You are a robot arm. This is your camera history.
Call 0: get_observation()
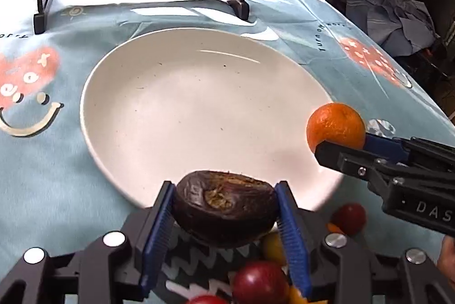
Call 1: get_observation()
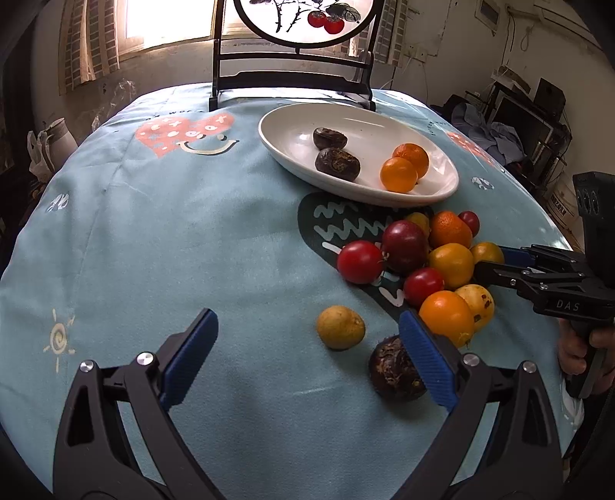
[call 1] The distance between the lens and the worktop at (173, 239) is 16.2 cm.
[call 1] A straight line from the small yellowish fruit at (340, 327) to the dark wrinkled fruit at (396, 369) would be 3.9 cm long.
